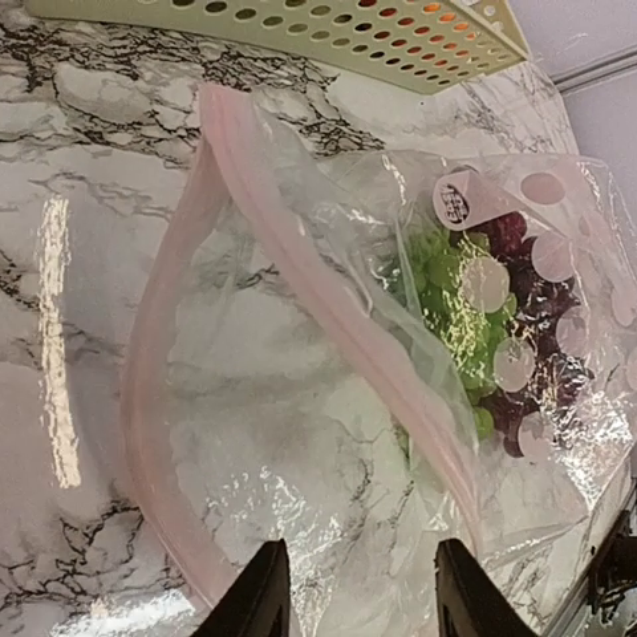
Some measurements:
The way the bagged fake food at pixel (369, 410) must go, vertically in the frame, to land at the basket at pixel (417, 45) is up.
To align with the gripper, the basket at pixel (417, 45) must be shifted in the image frame to the left.
